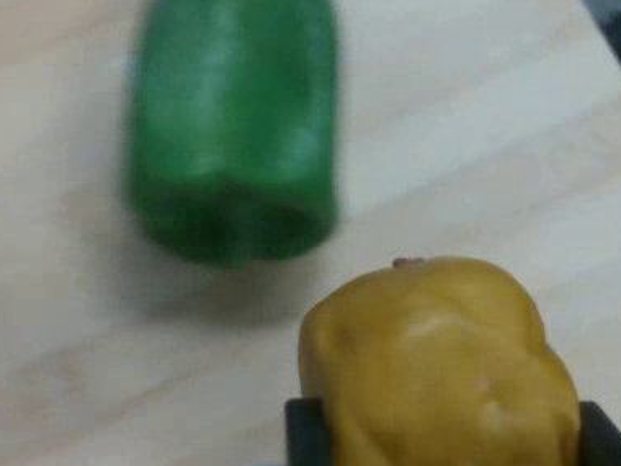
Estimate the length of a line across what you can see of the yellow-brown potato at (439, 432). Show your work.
True size ≈ 4.1 cm
Edge pixels: (332, 435), (579, 429)
Size in pixels = sqrt((579 - 332)^2 + (435 - 429)^2) = 247 px
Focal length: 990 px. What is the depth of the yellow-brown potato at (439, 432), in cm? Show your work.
Depth = focal length * true size / size in pixels = 990 * 4.1 / 247 = 16.4 cm
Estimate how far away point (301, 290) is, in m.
0.328
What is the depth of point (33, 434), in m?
0.316
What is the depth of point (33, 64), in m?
0.341
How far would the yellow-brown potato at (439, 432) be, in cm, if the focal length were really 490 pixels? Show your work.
Depth = focal length * true size / size in pixels = 490 * 4.1 / 247 = 8.1 cm
